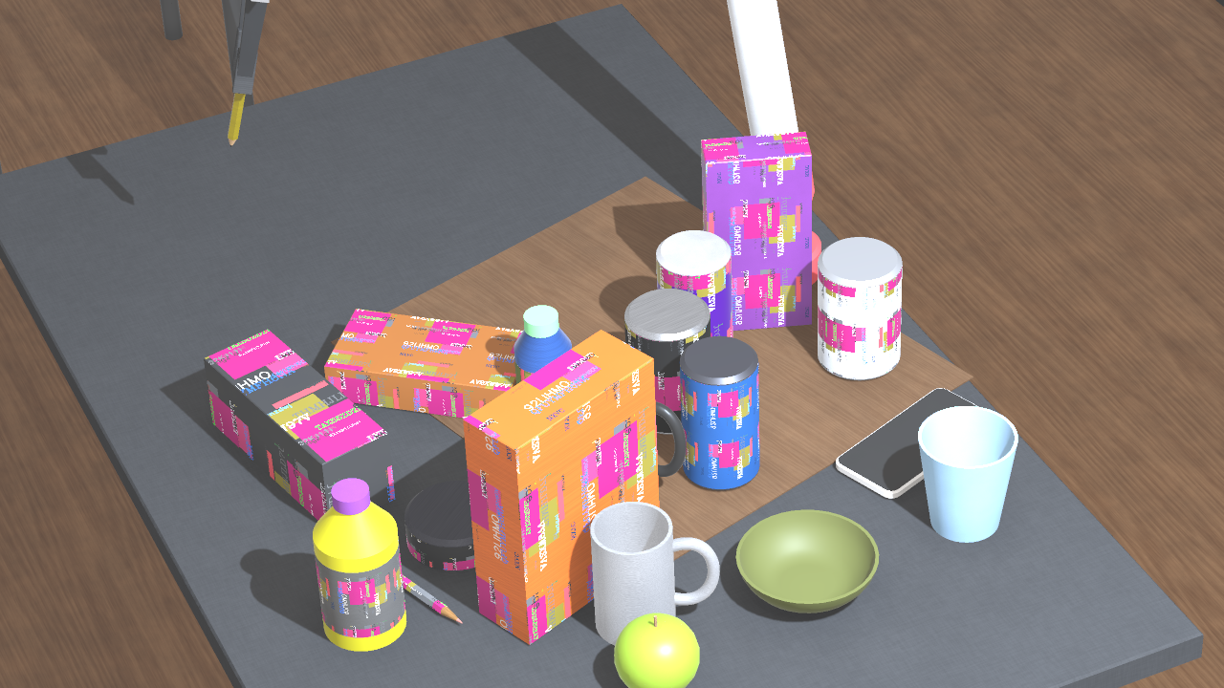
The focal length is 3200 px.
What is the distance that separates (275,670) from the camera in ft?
8.446

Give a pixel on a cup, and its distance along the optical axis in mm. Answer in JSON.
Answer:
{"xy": [967, 470], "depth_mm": 2604}

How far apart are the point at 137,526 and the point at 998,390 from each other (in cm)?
113.8

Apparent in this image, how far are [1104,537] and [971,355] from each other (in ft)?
5.326

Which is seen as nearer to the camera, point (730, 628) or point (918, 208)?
point (730, 628)

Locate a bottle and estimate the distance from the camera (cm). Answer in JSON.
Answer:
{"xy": [359, 570], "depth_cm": 253.6}

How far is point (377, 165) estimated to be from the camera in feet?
10.328

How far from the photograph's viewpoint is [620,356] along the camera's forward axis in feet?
8.362

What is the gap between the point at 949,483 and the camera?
2622 mm

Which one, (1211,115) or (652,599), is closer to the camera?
(652,599)

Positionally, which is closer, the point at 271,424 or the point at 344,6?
the point at 271,424

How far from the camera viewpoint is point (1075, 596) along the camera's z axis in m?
2.608

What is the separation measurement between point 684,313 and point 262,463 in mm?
388

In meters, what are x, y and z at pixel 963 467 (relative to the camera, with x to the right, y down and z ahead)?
(0.286, 0.101, 2.603)

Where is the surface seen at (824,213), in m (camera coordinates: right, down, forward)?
(0.303, -0.186, 4.557)

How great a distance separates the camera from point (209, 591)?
2.653 meters

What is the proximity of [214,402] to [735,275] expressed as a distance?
1.569 ft

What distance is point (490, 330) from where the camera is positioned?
286.0 centimetres

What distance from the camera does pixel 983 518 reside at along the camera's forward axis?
264.9 centimetres
